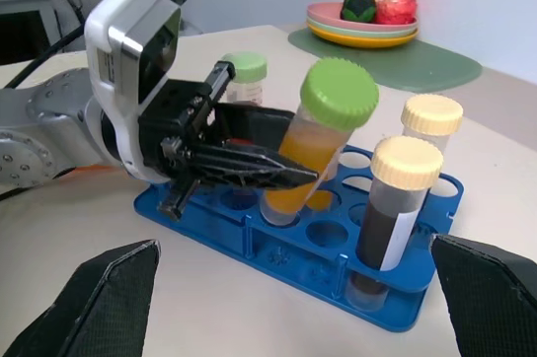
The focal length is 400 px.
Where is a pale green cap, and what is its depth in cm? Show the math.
Position in the image: (340, 93)
Edge pixels: (306, 78), (373, 111)
Span in pixels = √((373 − 306)² + (111 − 78)²) = 75 px
Real span ≈ 3.5 cm
Depth = focal length × real span / span in pixels = 400 × 3.5 / 75 = 18.7 cm
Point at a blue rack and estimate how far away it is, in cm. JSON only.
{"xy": [232, 211], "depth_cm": 26.8}
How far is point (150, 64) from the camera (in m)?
0.190
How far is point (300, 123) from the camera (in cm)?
20.6
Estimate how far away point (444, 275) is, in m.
0.095
